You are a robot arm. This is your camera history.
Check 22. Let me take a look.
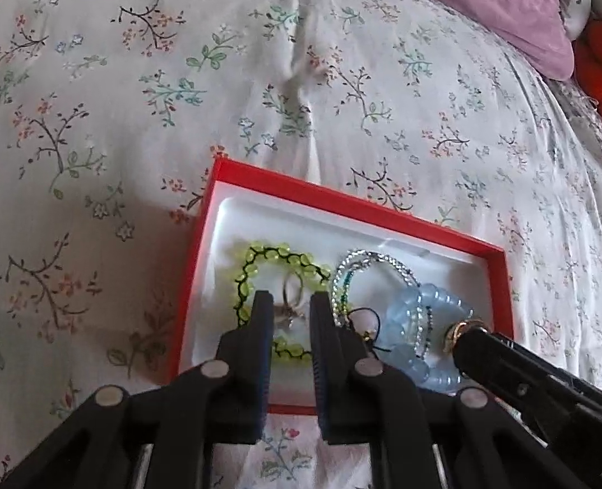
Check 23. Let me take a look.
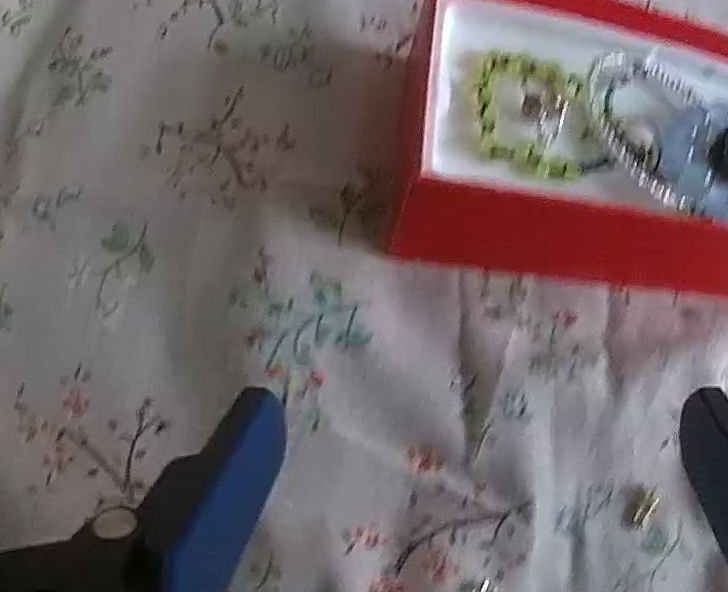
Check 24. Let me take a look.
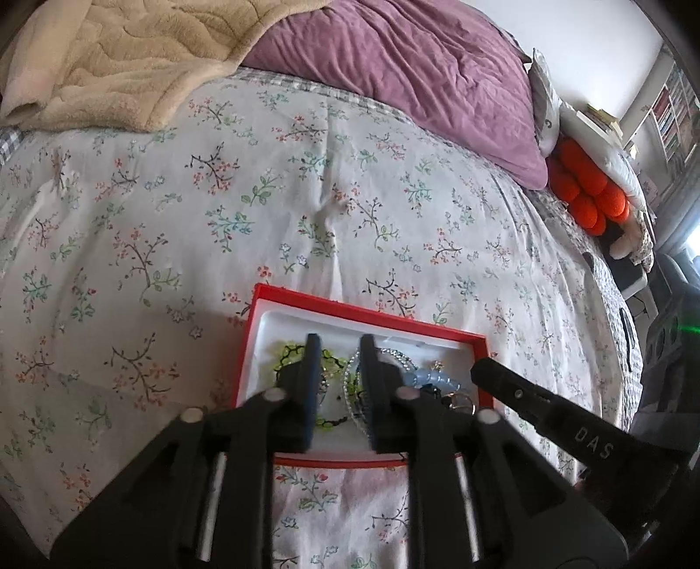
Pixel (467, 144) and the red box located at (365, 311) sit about 21 inches from each other.
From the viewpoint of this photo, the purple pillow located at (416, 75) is 16 inches away.
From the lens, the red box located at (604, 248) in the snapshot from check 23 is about 7 inches away.
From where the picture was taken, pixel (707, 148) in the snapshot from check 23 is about 8 inches away.
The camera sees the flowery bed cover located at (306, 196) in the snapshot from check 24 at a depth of 10 inches.
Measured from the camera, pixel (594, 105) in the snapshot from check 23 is 8 inches away.
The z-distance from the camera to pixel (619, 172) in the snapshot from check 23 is 7 inches.
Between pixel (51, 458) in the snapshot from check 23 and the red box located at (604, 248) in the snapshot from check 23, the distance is 8 inches.
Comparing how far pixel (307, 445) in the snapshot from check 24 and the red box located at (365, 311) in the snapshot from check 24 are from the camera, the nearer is pixel (307, 445) in the snapshot from check 24.
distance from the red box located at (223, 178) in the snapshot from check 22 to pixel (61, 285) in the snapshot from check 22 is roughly 4 inches
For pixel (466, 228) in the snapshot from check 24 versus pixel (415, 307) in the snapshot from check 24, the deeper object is pixel (466, 228) in the snapshot from check 24.
